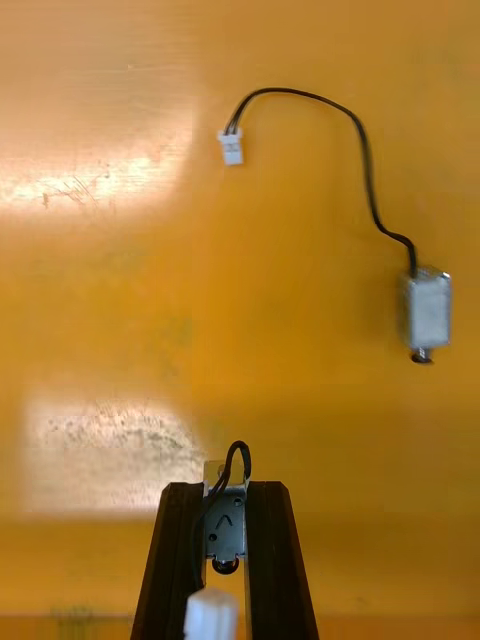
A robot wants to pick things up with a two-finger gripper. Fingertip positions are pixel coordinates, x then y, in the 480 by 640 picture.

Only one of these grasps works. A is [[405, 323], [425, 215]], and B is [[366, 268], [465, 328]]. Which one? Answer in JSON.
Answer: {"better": "B", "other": "finger_hits_object"}

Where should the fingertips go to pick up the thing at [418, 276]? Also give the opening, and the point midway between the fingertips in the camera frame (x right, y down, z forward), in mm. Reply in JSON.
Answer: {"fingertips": [[356, 318], [471, 308]], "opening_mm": 34, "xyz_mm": [54, 1, 115]}

